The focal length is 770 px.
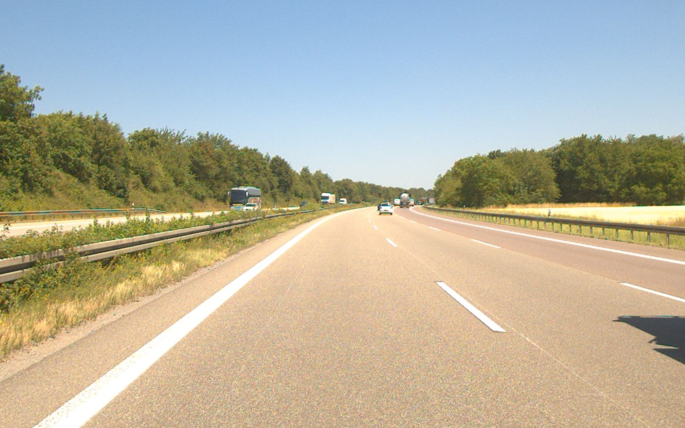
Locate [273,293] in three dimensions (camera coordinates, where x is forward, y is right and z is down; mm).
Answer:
(13175, -1176, 1281)

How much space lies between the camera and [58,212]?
2417 inches

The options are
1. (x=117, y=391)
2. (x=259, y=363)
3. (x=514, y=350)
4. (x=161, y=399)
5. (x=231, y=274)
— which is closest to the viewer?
(x=161, y=399)

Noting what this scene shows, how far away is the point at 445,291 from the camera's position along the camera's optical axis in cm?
1356

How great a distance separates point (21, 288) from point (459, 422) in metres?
7.19

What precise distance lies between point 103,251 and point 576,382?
1015cm

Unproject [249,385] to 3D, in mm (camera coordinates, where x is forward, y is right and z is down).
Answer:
(6494, -773, 1362)

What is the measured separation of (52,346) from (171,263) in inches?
343

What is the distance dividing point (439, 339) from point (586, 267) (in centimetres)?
1122

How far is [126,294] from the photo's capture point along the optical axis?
12431 mm

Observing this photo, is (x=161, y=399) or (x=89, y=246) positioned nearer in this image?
(x=161, y=399)

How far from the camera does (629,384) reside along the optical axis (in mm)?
6573

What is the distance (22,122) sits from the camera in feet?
224

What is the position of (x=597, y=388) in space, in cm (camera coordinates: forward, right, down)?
(649, 215, 140)

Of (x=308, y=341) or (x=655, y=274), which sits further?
(x=655, y=274)

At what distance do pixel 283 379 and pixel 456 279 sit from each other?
9258 mm

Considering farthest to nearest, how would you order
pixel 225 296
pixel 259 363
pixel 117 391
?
1. pixel 225 296
2. pixel 259 363
3. pixel 117 391

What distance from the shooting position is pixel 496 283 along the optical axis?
594 inches

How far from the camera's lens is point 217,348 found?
26.5 feet

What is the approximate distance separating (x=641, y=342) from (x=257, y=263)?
12.1 metres

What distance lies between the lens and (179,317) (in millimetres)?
10283

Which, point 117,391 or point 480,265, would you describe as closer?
point 117,391

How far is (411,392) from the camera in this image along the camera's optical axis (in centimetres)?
629
